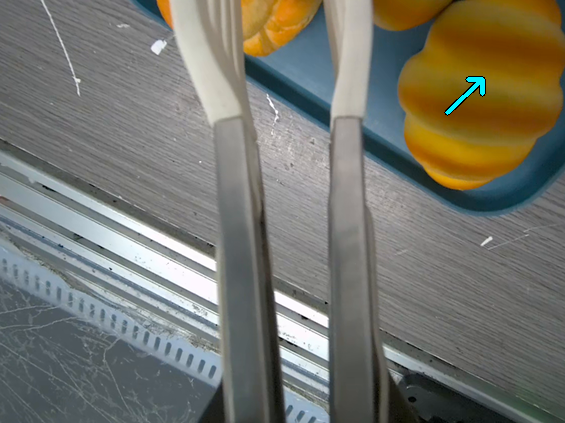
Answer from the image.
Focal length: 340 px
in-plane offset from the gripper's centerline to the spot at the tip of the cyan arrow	Right 0.071 meters, up 0.059 meters.
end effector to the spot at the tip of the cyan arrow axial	0.074 meters.
